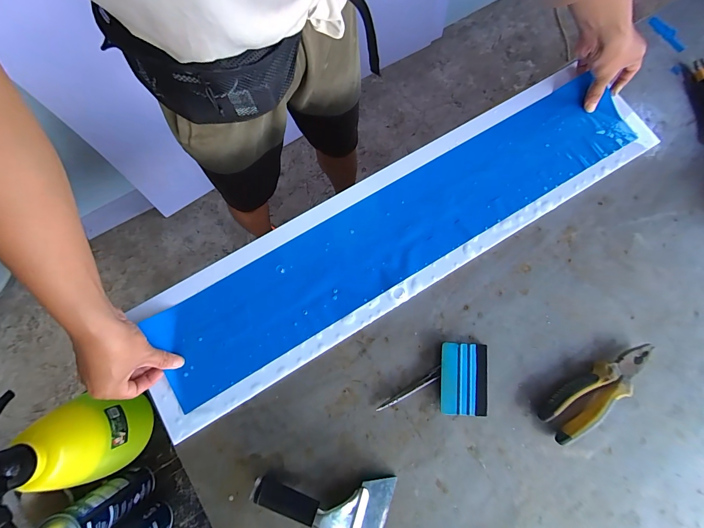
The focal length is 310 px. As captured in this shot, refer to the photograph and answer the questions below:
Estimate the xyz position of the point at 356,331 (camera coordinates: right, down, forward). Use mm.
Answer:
(7, 100, 451)

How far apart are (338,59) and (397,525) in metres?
0.712

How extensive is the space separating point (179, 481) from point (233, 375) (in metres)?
0.305

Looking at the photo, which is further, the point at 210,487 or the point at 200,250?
the point at 200,250

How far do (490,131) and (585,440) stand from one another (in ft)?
1.602

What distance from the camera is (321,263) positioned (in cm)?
47.5

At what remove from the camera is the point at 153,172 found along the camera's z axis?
1205 mm

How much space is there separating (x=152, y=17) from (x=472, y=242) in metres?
0.461

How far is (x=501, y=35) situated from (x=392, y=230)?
60.92 inches

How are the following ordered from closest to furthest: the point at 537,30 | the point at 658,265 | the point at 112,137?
the point at 658,265
the point at 112,137
the point at 537,30

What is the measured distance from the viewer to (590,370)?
1.446 ft

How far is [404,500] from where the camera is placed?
0.411 m

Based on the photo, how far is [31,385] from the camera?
111.1 centimetres

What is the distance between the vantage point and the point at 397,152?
133.7 centimetres

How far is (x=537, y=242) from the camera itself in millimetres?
489

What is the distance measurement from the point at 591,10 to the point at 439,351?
1.716ft

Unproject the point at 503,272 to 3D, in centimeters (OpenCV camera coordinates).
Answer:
(23.4, 1.3, 47.4)

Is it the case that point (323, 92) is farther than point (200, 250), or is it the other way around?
point (200, 250)

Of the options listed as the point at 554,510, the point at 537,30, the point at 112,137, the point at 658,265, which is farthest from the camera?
the point at 537,30

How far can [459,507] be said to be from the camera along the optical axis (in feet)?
1.354

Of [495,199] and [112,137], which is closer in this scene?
[495,199]

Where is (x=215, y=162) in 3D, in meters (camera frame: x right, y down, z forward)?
(-0.258, -0.192, 0.578)

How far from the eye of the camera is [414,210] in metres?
0.492
